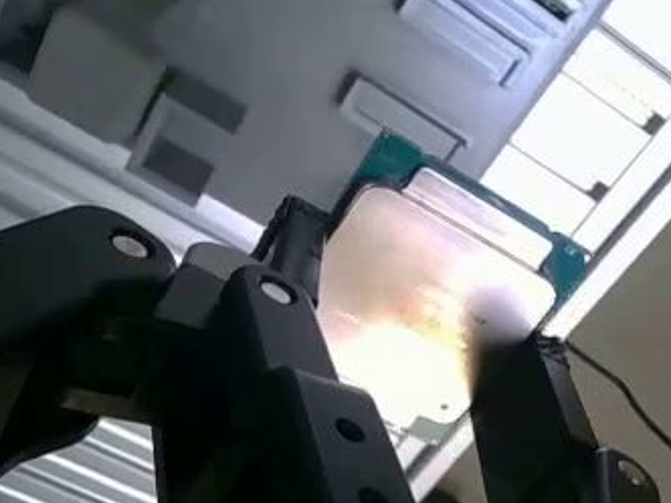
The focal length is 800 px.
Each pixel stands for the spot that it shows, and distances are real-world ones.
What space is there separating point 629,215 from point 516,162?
0.07 meters

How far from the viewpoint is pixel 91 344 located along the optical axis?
100 mm

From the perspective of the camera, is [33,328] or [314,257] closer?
[33,328]

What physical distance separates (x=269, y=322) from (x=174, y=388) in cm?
1.6

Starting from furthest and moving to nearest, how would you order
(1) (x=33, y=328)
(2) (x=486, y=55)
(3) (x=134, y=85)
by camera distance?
(2) (x=486, y=55)
(3) (x=134, y=85)
(1) (x=33, y=328)

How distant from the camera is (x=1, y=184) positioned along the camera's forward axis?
15.54 inches

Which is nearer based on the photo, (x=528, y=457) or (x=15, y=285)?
(x=15, y=285)

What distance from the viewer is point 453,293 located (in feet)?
0.46

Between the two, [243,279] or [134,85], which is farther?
[134,85]

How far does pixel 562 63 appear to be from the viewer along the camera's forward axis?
350 millimetres

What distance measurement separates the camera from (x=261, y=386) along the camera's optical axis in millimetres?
90

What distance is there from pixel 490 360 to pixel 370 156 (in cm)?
4.5

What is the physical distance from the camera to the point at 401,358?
14.8 cm

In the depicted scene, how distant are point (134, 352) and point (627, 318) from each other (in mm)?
1339

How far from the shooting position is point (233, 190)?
1.264ft

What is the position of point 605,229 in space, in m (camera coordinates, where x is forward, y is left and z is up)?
(0.392, -0.134, 0.011)

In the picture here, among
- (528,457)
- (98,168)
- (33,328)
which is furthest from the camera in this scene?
(98,168)

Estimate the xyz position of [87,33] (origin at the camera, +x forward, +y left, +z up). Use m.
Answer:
(0.217, 0.064, 0.056)

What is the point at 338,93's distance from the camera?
1.184 ft

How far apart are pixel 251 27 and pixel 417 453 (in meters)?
0.25

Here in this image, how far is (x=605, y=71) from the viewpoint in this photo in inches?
14.11

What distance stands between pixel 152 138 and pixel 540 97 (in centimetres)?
16.9

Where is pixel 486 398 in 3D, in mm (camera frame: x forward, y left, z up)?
(151, -29, -28)
